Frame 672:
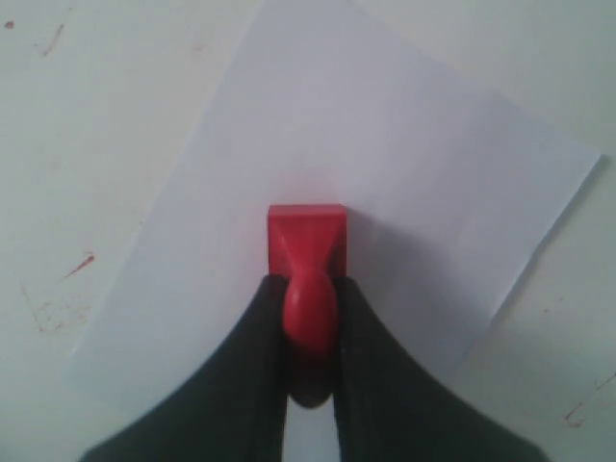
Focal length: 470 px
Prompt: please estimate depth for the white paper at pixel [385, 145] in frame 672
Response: It's about 13.0 centimetres away.

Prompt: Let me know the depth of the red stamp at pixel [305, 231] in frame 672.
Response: About 11.2 centimetres.

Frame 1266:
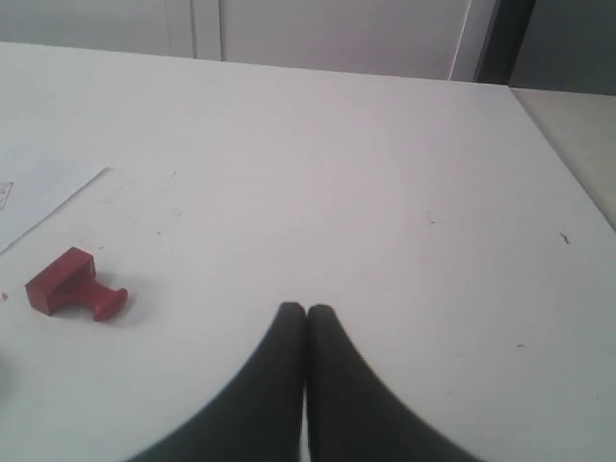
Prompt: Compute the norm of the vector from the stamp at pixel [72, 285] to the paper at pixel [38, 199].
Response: Looks like 14.3 centimetres.

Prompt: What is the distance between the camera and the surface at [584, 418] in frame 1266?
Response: It's about 27.2 centimetres away.

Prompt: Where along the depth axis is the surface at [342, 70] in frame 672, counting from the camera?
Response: Maybe 12.8 centimetres.

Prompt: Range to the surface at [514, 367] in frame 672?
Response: Roughly 13.9 centimetres from the viewpoint.

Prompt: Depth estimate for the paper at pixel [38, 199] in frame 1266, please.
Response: About 42.6 centimetres from the camera.

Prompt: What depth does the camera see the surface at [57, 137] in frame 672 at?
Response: Its depth is about 13.2 centimetres.

